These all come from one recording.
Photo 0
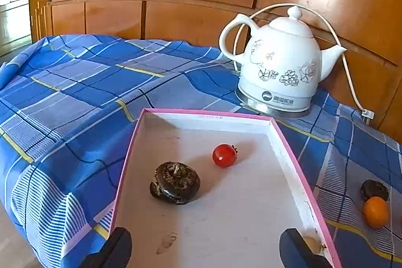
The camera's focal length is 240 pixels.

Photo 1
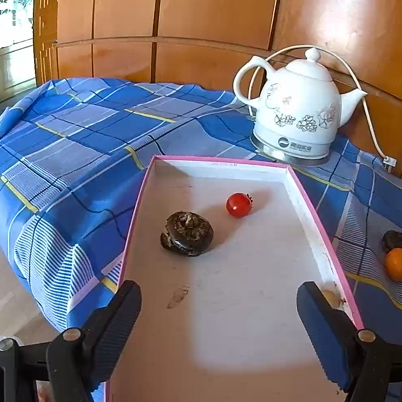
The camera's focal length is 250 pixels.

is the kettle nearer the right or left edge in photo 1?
Right
